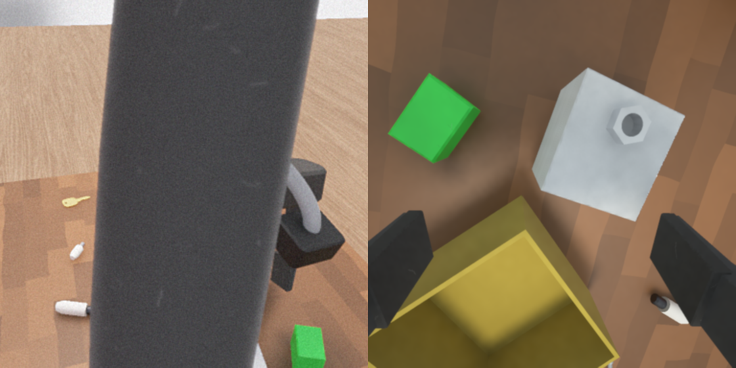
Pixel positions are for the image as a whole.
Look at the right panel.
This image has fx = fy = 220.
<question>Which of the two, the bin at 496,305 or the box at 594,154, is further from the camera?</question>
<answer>My answer is the bin.</answer>
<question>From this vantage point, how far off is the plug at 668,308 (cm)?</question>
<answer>20.7 centimeters or so.</answer>
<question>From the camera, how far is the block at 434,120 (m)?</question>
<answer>0.123 meters or so.</answer>
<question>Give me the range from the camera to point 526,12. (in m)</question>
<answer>About 0.145 meters from the camera.</answer>
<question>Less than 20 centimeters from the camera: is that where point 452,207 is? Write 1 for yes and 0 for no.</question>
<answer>1</answer>
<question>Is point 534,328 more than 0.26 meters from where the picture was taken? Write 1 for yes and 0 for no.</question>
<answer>0</answer>
